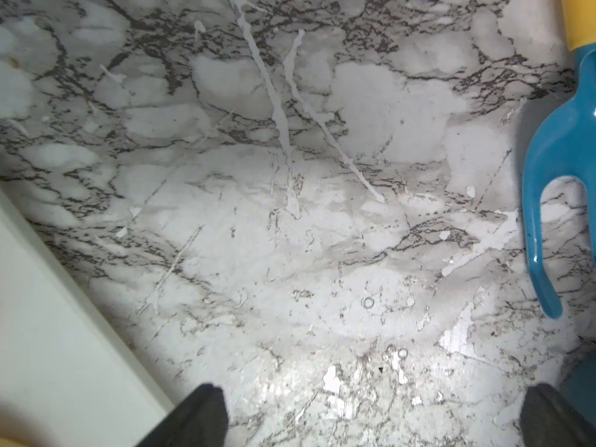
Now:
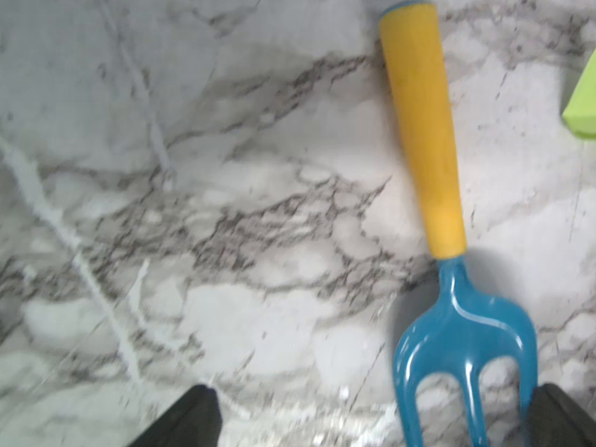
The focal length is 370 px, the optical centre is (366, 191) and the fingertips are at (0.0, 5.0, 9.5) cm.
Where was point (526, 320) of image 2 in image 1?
out of view
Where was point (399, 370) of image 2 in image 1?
[525, 169]
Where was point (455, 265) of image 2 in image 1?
out of view
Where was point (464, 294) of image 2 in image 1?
out of view
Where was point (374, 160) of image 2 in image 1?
out of view
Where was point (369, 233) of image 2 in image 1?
[505, 33]
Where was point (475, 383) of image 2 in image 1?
out of view
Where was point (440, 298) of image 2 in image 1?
[576, 94]
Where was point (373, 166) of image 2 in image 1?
out of view
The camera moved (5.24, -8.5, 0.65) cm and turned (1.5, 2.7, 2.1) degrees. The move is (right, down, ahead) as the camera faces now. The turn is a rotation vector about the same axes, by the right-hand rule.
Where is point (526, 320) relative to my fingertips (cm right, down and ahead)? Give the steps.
Match in image 1: out of view, so can't triangulate
Depth ≈ 17.1 cm
Right of the camera ≈ 7.4 cm
Down from the camera ≈ 5.5 cm
Offset = (right, down, depth) − fingertips = (7.4, 5.5, 17.1) − (0.0, 5.0, 9.5) = (7.4, 0.5, 7.6) cm
Between the fingers? no
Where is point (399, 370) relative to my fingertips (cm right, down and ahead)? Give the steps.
Match in image 1: (525, 169)
Lens distortion: small
With the camera's turn undone = (525, 169) rotated by (-1.5, -2.7, -2.1) degrees = (504, 174)
Parallax in y = 174 − 370 = -196 px
Pixels from centre = 174 − 191 = -17 px
Depth = (focal length × move down − pixels from centre × move ahead) / parallax = (370 × (-8.5) − (-17) × 0.65) / (-196) = (-3145 − (-11.05)) / (-196) = -3133.95 / (-196) = 16.0 cm
Right of the camera ≈ 1.4 cm
Down from the camera ≈ 7.2 cm
Offset = (right, down, depth) − fingertips = (1.4, 7.2, 16.0) − (0.0, 5.0, 9.5) = (1.4, 2.2, 6.5) cm
Between the fingers? no
